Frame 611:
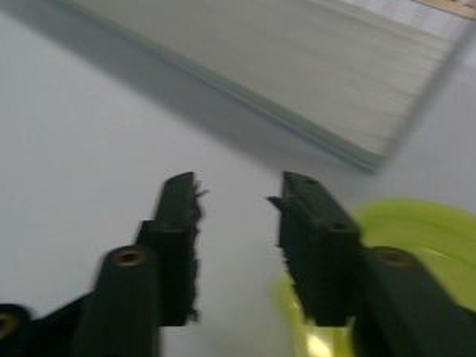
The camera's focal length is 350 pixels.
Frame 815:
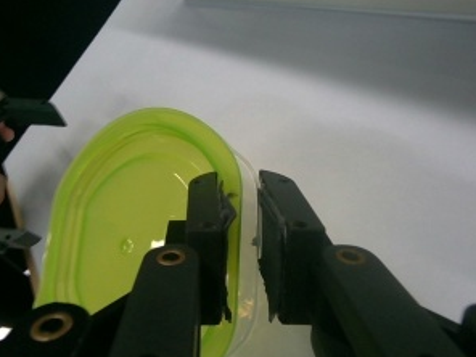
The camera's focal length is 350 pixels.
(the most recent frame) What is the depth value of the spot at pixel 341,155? Maybe 165 mm.
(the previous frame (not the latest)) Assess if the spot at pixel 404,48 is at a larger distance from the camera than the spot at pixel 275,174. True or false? True.
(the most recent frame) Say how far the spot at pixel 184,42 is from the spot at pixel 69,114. About 161 mm, straight-line.
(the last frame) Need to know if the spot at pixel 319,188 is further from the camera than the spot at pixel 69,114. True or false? False.
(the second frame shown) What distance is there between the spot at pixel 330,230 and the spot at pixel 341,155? Approximately 36 mm.
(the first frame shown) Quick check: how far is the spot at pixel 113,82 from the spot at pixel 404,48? 234 mm or so.
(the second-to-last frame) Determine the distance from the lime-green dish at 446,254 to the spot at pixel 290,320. Straight line: 100 mm.
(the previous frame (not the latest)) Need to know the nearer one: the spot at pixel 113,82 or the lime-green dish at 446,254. Going with the lime-green dish at 446,254.
